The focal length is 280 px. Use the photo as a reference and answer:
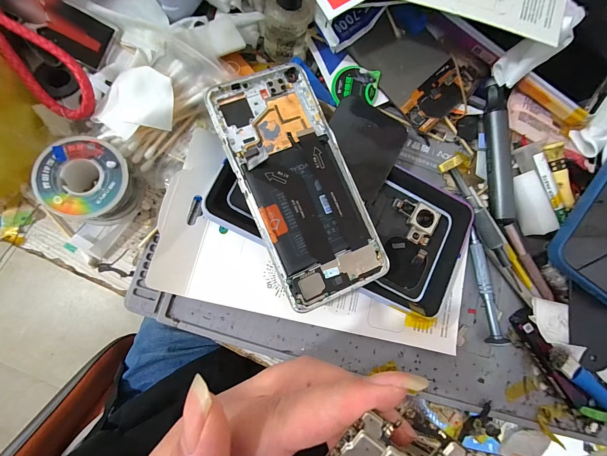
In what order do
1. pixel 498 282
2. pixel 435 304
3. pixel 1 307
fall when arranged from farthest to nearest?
1. pixel 1 307
2. pixel 498 282
3. pixel 435 304

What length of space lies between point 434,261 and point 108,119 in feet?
0.845

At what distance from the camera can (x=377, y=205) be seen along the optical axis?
213 mm

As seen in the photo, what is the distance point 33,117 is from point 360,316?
0.890ft

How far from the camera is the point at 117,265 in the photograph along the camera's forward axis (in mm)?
203

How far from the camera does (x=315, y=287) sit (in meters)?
0.183

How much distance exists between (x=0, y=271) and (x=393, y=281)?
1.198 metres

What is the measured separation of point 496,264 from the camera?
0.236 metres

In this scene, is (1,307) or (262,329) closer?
(262,329)

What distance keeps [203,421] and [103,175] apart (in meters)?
0.168

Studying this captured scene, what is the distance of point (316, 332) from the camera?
8.23 inches

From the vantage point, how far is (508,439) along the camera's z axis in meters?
0.223

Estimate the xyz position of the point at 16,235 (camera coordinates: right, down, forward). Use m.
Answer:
(-0.203, 0.005, 0.196)

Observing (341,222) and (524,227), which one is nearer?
(341,222)

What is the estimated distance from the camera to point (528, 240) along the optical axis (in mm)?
246

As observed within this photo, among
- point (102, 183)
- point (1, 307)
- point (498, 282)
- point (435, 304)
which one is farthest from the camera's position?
point (1, 307)

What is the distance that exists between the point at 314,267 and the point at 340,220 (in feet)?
0.120

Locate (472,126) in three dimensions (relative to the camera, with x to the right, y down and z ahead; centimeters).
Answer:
(15.1, -9.0, 24.6)

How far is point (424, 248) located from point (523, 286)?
0.318 feet

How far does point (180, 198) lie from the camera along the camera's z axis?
191mm

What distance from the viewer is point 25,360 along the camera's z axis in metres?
0.839

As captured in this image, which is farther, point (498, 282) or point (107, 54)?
point (498, 282)

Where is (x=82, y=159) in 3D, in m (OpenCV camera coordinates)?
(-0.144, -0.044, 0.180)
